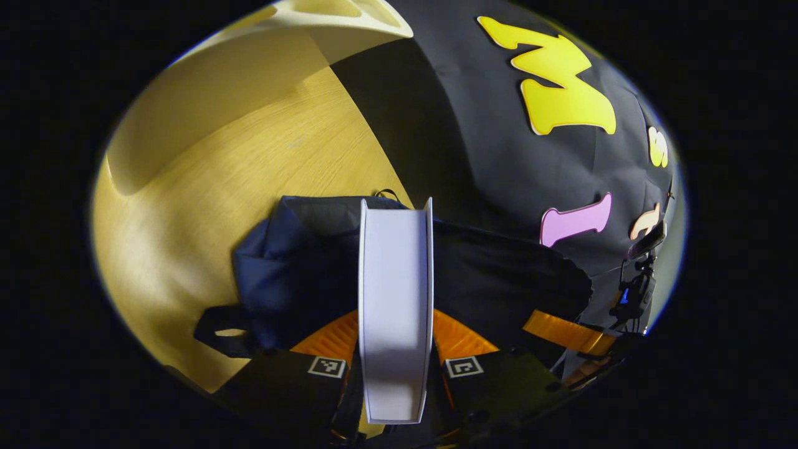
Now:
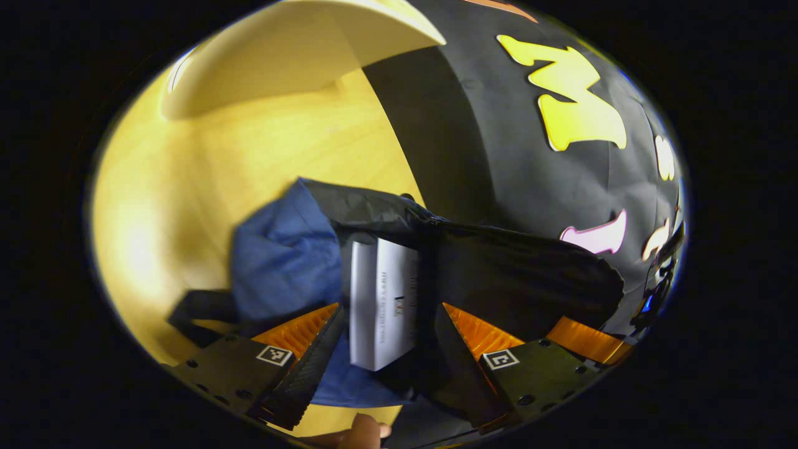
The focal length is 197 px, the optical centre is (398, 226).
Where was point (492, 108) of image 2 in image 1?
[469, 94]
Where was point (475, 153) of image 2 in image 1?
[453, 141]
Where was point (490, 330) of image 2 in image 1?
[466, 332]
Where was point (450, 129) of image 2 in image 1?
[425, 118]
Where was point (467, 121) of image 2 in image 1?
[443, 109]
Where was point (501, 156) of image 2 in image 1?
[480, 143]
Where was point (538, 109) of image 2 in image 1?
[521, 93]
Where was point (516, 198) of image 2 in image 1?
[496, 184]
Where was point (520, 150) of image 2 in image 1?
[500, 137]
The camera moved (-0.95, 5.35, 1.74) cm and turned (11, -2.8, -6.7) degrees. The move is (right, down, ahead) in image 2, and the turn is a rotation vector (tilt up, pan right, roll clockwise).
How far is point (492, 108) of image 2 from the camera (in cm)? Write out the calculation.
In image 1: (469, 94)
Lens distortion: too large to triangulate
Depth ≈ 26.1 cm
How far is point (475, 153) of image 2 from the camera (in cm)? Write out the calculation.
In image 1: (453, 141)
Lens distortion: too large to triangulate
Depth ≈ 31.0 cm
